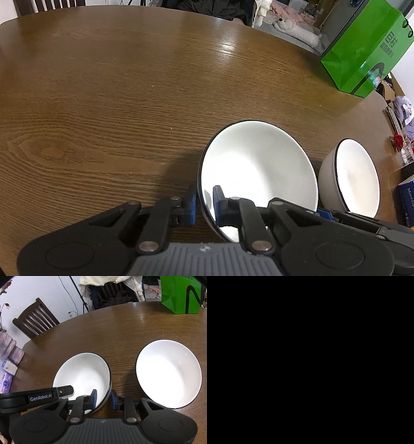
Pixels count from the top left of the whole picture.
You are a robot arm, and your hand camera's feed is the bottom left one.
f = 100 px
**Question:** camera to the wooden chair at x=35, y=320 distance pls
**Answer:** About 62.9 centimeters from the camera.

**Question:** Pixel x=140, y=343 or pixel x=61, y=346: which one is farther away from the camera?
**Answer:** It would be pixel x=61, y=346.

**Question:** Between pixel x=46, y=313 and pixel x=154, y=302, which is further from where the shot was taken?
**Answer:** Pixel x=46, y=313 is further away.

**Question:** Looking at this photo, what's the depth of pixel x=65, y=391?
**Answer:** 15.2 centimeters from the camera.

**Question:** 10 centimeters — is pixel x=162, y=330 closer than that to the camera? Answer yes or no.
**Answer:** no

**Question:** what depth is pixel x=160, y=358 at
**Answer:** Looks like 15.0 centimeters.

